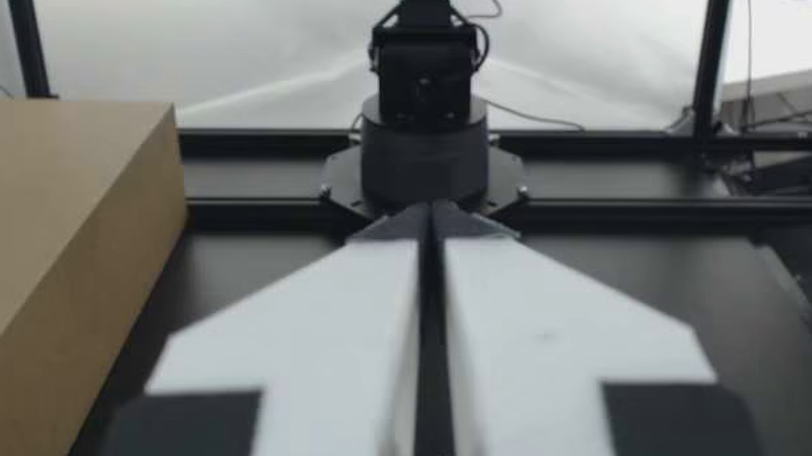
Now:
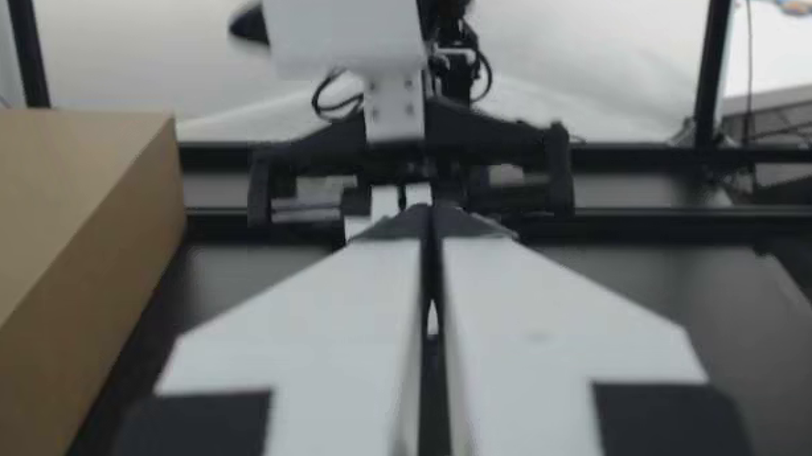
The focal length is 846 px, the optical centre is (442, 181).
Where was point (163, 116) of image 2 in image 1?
[163, 106]
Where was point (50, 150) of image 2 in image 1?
[52, 144]
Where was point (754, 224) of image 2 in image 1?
[751, 214]
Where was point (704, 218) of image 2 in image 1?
[702, 210]
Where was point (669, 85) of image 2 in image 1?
[669, 72]
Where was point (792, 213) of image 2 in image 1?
[790, 203]
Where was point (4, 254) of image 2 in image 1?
[8, 253]
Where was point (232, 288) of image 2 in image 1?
[233, 280]
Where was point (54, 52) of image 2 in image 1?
[53, 40]
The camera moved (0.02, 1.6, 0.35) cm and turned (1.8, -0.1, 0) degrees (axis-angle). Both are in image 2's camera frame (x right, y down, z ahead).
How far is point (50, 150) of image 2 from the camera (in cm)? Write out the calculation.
Same point in image 1: (52, 144)
Lens distortion: small
Without the rotation = (52, 144) rotated by (-1.8, 0.1, 0) degrees = (54, 171)
Shift in y = 171 − 150 = 21 px
Pixels from centre = 171 − 181 = -10 px
Depth = (focal length × move down − pixels from centre × move ahead) / shift = (846 × 1.6 − (-10) × 0.35) / 21 = (1353.6 − (-3.5)) / 21 = 1357.1 / 21 = 64.6 cm
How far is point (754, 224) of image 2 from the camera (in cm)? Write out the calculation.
Same point in image 1: (751, 214)
Lens distortion: small
Without the rotation = (751, 214) rotated by (-1.8, 0.1, 0) degrees = (753, 241)
Shift in y = 241 − 224 = 17 px
Pixels from centre = 241 − 181 = 60 px
Depth = (focal length × move down − pixels from centre × move ahead) / shift = (846 × 1.6 − 60 × 0.35) / 17 = (1353.6 − 21) / 17 = 1332.6 / 17 = 78.4 cm
